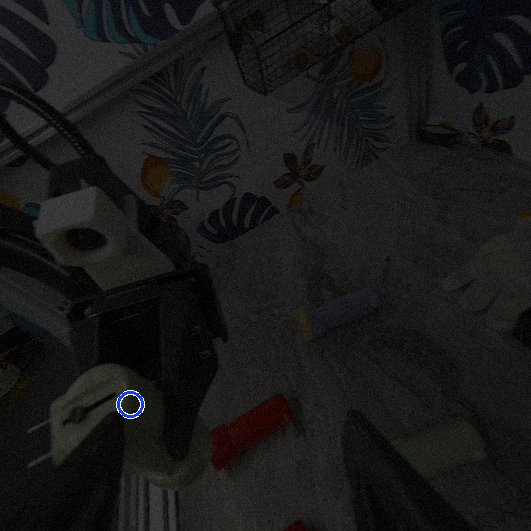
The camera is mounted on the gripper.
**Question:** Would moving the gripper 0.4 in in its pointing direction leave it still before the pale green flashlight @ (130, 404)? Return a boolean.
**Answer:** true

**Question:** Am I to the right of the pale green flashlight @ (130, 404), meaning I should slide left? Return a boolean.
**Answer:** true

